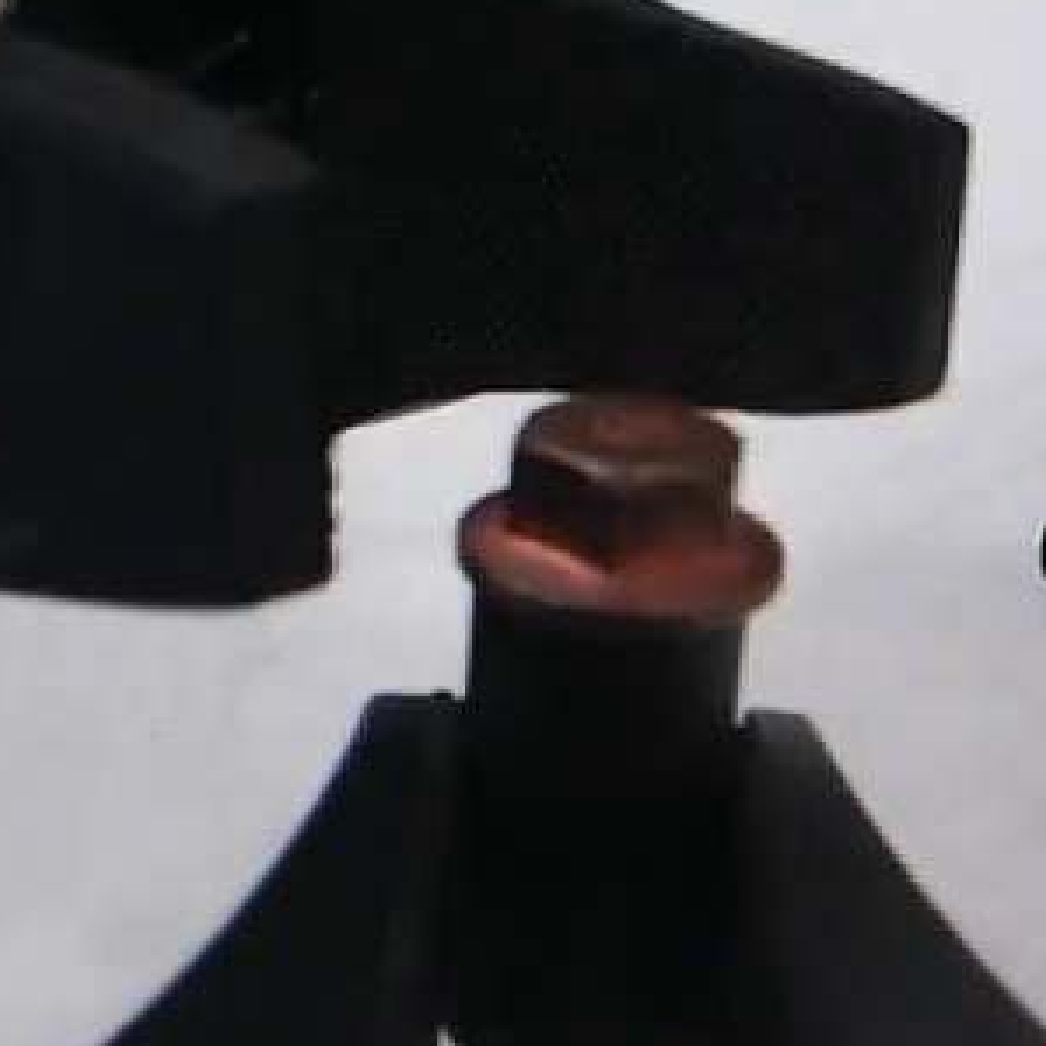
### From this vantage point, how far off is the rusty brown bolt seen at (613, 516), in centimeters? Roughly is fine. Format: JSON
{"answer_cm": 10}

